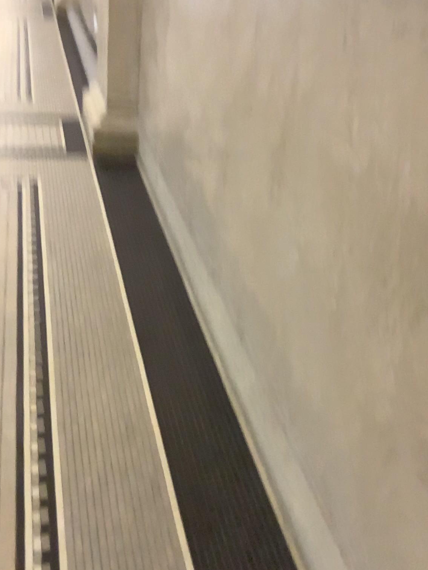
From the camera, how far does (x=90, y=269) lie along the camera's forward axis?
8.60 feet

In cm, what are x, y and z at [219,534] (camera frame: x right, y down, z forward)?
(2, 66, 161)

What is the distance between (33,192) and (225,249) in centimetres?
161

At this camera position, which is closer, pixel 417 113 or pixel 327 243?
pixel 417 113

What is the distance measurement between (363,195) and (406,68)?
9.8 inches

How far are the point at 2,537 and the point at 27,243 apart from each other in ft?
4.96

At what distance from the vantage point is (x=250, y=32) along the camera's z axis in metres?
1.70

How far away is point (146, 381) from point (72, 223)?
3.90ft

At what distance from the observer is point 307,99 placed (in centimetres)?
137

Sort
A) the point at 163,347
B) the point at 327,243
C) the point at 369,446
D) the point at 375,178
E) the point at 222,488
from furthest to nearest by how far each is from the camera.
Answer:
the point at 163,347 > the point at 222,488 > the point at 327,243 > the point at 369,446 > the point at 375,178

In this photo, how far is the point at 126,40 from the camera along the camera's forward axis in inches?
135

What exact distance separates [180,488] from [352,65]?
1.20 meters

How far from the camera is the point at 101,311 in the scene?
2.37 metres

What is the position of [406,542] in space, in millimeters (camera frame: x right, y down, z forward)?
(345, 462, 1084)

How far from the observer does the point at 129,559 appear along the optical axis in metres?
1.52

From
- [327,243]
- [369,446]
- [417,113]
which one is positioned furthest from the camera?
[327,243]

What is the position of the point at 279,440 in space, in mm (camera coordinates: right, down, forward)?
(179, 429, 1655)

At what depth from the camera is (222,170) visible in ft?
6.58

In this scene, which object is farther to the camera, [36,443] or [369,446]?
[36,443]

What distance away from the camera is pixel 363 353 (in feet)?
3.91

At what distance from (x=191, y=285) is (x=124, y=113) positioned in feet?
5.10

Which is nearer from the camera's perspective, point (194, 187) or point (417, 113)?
point (417, 113)

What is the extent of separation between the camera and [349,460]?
127cm
